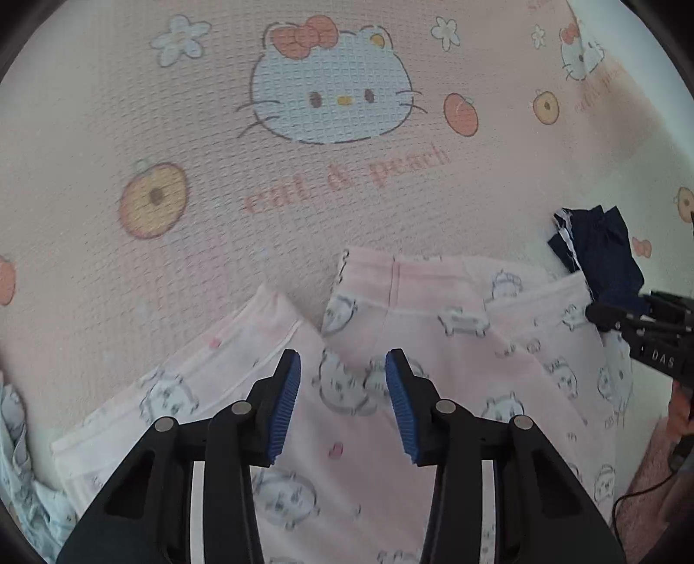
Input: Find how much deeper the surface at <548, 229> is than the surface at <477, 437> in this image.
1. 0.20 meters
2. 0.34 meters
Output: 1. 0.20 meters
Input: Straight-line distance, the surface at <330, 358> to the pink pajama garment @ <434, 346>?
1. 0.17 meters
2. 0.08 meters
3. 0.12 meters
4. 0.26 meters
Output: 2. 0.08 meters
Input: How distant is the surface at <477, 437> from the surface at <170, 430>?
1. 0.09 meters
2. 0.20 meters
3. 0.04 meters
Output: 1. 0.09 meters
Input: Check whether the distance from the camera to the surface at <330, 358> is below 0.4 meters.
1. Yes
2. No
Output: 1. Yes
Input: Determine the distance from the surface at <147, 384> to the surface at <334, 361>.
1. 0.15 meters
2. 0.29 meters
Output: 1. 0.15 meters
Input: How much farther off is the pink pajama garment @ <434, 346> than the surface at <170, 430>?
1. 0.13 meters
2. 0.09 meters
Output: 1. 0.13 meters
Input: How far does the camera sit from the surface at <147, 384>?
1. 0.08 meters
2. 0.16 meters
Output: 2. 0.16 meters
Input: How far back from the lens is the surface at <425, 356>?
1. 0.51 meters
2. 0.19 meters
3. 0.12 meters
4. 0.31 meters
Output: 2. 0.19 meters
